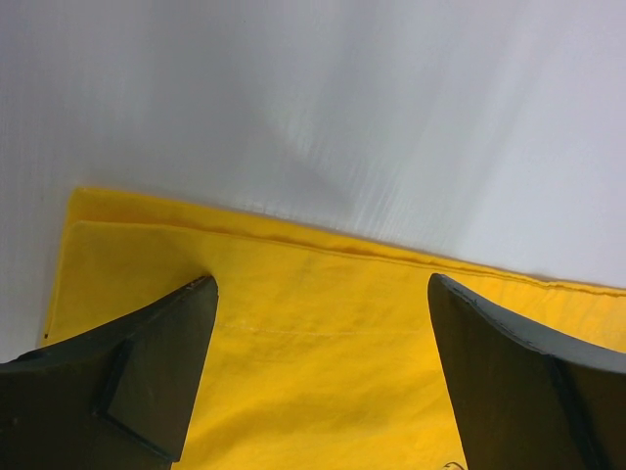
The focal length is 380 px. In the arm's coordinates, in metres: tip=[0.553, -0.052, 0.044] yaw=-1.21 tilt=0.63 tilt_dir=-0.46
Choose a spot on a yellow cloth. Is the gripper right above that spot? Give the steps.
Yellow cloth: pixel (323, 377)
Spot straight below the gripper: (303, 267)
Offset right in the picture ≈ 0.011 m
Offset up in the picture ≈ -0.071 m
Picture right, in the arm's axes = (cos(yaw), sin(yaw)) = (cos(-1.21), sin(-1.21)) = (0.353, -0.936)
Picture up, in the arm's axes = (-sin(yaw), cos(yaw)) = (0.936, 0.353)
Move = offset right × picture right + offset up × picture up = 0.011 × (0.353, -0.936) + (-0.071) × (0.936, 0.353) = (-0.063, -0.035) m
Target = tip + move = (0.553, -0.052) + (-0.063, -0.035) = (0.490, -0.087) m
Distance to move = √((-0.063)² + (-0.035)²) = 0.072 m
Lined up (within 0.02 m)? 0.072 ≥ 0.02, so no
